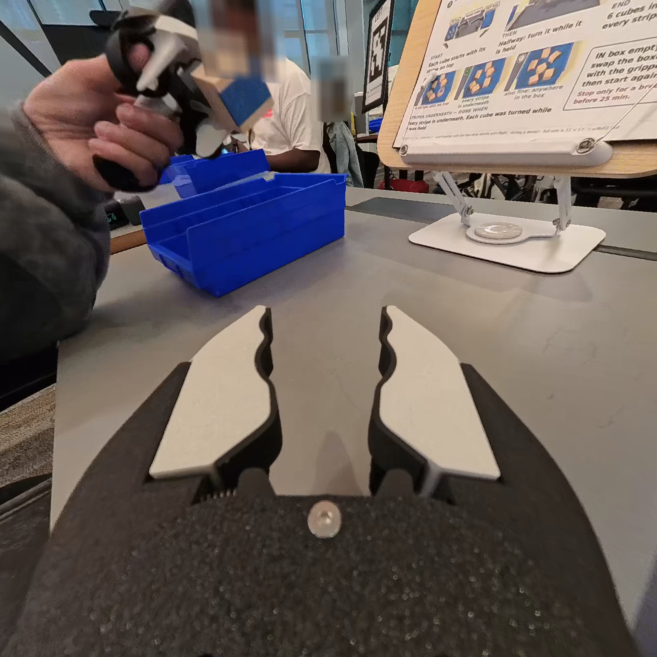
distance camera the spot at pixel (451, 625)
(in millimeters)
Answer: 38 mm
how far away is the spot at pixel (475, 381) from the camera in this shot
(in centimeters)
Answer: 8 cm
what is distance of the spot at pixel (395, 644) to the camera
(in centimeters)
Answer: 4 cm
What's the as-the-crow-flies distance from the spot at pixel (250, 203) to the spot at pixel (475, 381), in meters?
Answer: 0.59 m
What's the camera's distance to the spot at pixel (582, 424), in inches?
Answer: 7 in
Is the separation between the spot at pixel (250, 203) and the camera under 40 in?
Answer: yes
